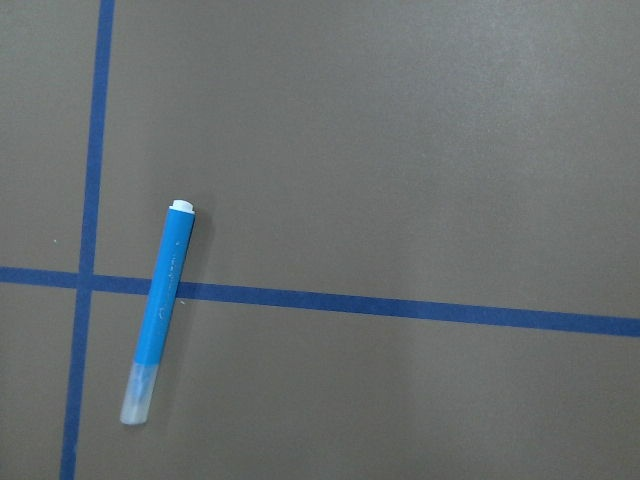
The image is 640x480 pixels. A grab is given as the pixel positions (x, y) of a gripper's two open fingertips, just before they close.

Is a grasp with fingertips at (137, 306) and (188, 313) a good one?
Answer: Yes

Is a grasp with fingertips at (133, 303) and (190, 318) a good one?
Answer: Yes

